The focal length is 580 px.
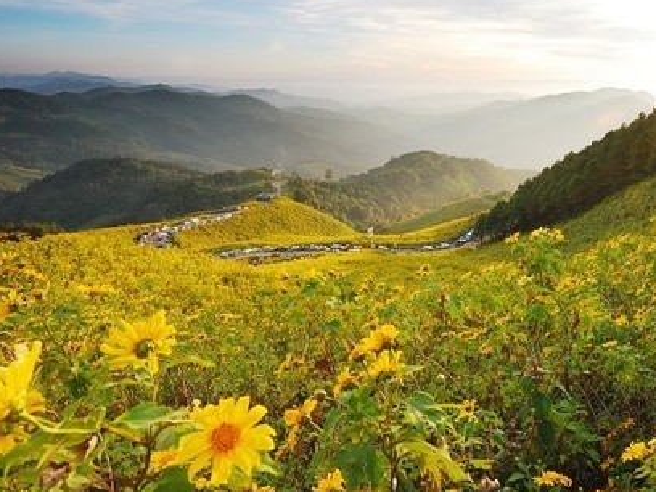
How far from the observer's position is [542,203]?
52910 millimetres

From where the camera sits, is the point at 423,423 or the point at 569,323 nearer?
the point at 423,423

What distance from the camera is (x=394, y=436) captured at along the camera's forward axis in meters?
2.30

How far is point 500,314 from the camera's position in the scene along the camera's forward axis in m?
6.79

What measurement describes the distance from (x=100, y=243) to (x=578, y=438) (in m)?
26.4

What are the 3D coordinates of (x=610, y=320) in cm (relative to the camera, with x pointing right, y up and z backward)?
(285, -76, -548)

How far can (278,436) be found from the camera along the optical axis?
621 cm

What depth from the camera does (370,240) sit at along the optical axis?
76832 mm

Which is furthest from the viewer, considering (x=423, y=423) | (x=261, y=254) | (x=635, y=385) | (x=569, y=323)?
(x=261, y=254)

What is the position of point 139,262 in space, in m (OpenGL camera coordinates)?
(-7.54, -0.67, -24.80)

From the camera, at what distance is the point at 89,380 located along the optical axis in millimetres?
3038

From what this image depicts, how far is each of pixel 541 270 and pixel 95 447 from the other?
401 cm

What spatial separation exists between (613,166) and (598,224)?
43.2ft

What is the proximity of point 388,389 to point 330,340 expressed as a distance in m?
5.01

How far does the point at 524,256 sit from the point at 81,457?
163 inches

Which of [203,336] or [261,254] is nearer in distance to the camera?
[203,336]

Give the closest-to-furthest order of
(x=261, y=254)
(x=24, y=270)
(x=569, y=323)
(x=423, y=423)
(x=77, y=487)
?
(x=77, y=487) → (x=423, y=423) → (x=569, y=323) → (x=24, y=270) → (x=261, y=254)

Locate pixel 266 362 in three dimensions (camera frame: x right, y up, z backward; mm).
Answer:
(-774, -1520, -7742)

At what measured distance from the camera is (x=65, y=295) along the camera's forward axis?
24.8ft

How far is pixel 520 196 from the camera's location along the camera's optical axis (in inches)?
2291

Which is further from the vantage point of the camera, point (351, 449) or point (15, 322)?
point (15, 322)

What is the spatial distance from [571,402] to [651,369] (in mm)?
1158

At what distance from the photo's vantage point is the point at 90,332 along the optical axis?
256 inches
